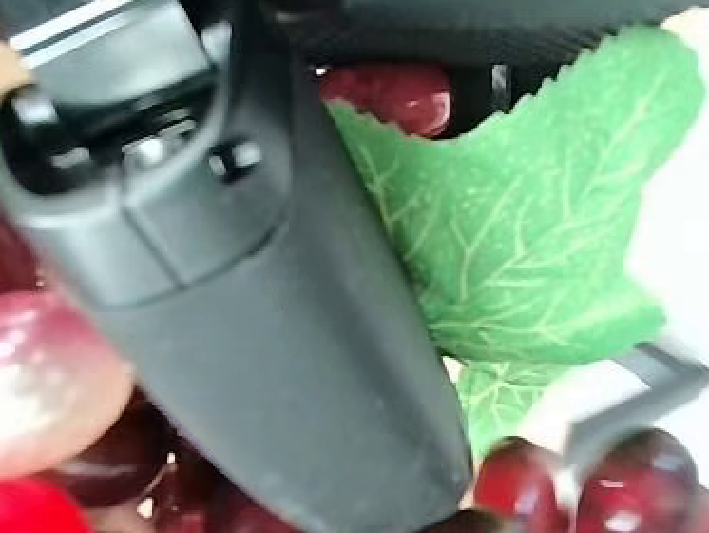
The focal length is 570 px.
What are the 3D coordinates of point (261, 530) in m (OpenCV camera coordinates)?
(-0.014, 0.038, 0.086)

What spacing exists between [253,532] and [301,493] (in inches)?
0.70

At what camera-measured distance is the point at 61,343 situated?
77 millimetres

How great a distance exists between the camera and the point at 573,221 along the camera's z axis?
83mm

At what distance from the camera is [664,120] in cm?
8.2

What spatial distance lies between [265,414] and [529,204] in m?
0.047

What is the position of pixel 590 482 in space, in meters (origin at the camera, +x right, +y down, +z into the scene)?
(0.043, 0.039, 0.103)

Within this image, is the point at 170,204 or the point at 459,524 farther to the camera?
the point at 459,524

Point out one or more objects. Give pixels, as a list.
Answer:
- green leaf (533, 240)

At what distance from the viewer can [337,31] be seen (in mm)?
67

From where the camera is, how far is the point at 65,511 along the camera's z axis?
3.07 inches

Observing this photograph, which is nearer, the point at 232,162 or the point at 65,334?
the point at 232,162

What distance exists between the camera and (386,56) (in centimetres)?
7.4

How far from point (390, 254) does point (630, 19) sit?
0.133ft

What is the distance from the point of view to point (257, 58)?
5.4 centimetres

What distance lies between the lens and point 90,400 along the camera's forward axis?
7.8 cm

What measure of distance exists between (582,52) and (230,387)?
63mm
